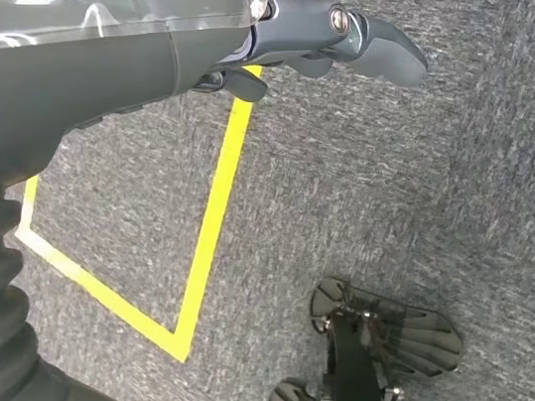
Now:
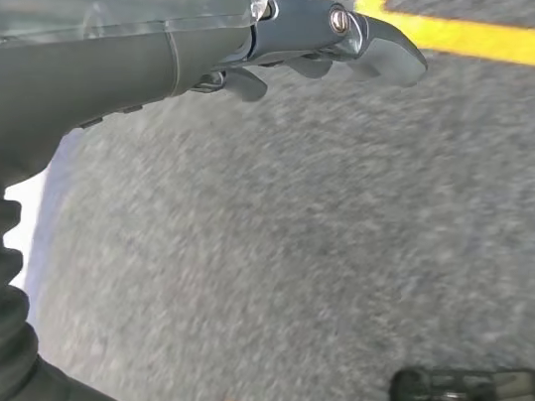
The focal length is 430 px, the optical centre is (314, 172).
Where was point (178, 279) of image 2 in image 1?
[136, 136]
